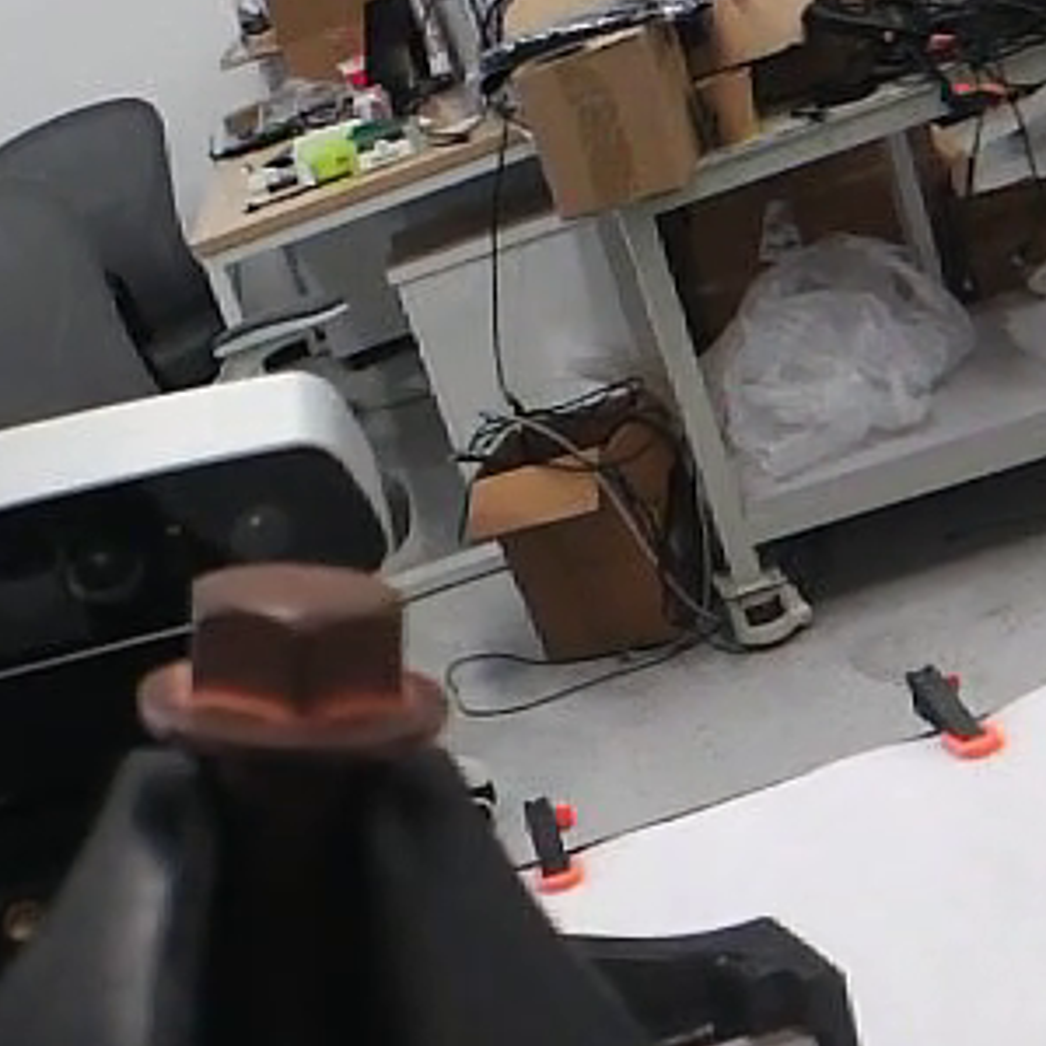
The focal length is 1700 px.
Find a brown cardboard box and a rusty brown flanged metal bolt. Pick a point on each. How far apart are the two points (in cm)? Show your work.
Brown cardboard box: pixel (606, 110), depth ≈ 206.7 cm
Rusty brown flanged metal bolt: pixel (295, 697), depth ≈ 10.5 cm
Difference across the image ≈ 55.0 cm
Depth difference = 206.7 - 10.5 = 196.2 cm
Total distance = sqrt(difference across the image^2 + depth difference^2) = sqrt(55.0^2 + 196.2^2) = 203.8 cm
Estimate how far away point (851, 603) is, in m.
2.28
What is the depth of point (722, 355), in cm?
250.9
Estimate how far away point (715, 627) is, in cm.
238.6
